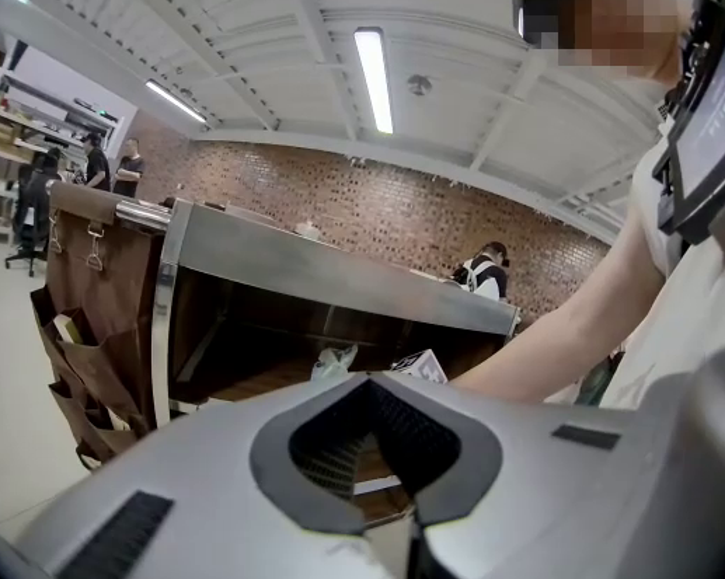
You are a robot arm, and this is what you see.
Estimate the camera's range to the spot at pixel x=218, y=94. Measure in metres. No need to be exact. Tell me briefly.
About 1.8 m from the camera.

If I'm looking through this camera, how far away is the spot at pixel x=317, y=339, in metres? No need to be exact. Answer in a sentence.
It's roughly 0.7 m from the lens.

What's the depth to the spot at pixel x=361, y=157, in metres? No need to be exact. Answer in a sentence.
That's 2.5 m.

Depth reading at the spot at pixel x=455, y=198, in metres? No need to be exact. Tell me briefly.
Maybe 2.4 m.

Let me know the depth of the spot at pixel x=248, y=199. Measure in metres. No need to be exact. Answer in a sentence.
I'd say 2.6 m.

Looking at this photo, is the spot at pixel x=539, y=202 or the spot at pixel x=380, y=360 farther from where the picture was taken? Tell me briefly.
Probably the spot at pixel x=539, y=202.

